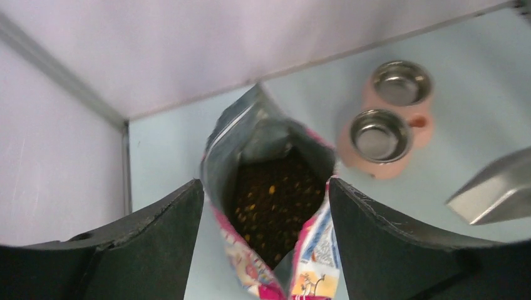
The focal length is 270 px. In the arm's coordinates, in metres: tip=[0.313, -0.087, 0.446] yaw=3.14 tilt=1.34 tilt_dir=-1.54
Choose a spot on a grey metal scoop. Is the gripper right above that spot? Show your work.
Grey metal scoop: at (491, 200)
Where the gripper would land: (298, 254)
Error right in the image ≈ 0.243 m
Error up in the image ≈ 0.035 m
Image right, in the arm's axes = (cos(yaw), sin(yaw)) = (cos(3.14), sin(3.14)) = (-1.000, 0.002)
Image up, in the arm's axes = (-sin(yaw), cos(yaw)) = (-0.002, -1.000)
Move = error right · image right + error up · image up = 0.243 · (-1.000, 0.002) + 0.035 · (-0.002, -1.000) = (-0.243, -0.035) m
Goal = tip + move = (0.313, -0.087) + (-0.243, -0.035) = (0.070, -0.122) m
Length of the move = √((-0.243)² + (-0.035)²) = 0.246 m
Lined up (within 0.02 m)? 0.246 ≥ 0.02, so no
